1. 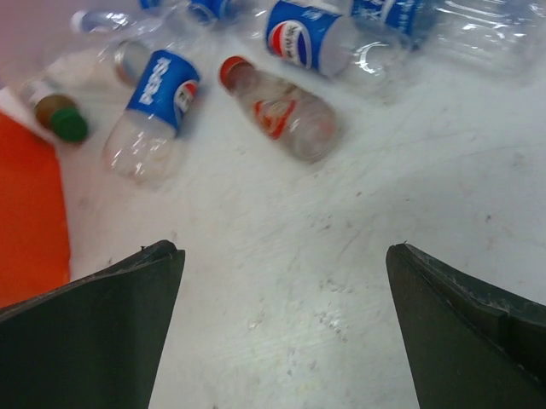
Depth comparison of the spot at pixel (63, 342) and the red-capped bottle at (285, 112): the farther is the red-capped bottle at (285, 112).
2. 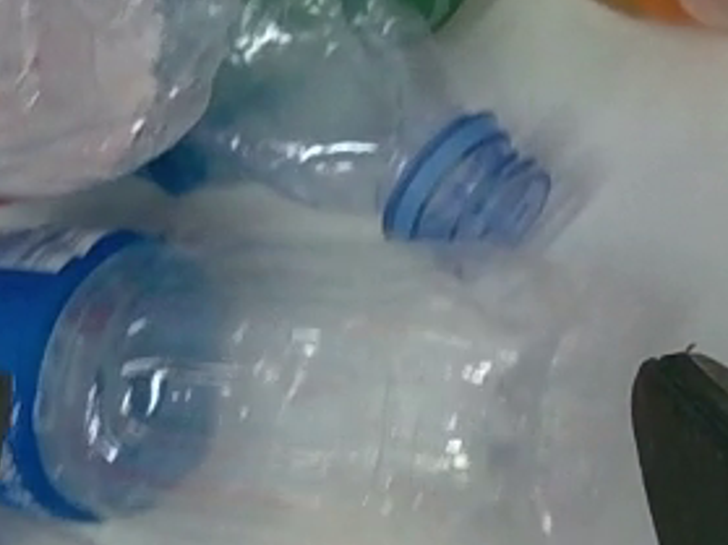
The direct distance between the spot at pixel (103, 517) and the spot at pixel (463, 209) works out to 10cm.
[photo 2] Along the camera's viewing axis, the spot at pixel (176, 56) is 21cm out.
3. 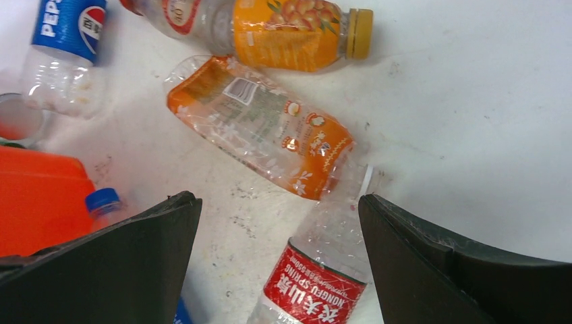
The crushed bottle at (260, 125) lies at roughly 25cm from the camera.
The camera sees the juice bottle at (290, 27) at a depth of 23cm.
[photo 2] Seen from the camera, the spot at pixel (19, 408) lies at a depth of 21cm.
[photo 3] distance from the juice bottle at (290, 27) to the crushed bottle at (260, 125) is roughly 8cm
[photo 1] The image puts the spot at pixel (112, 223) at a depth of 42cm.
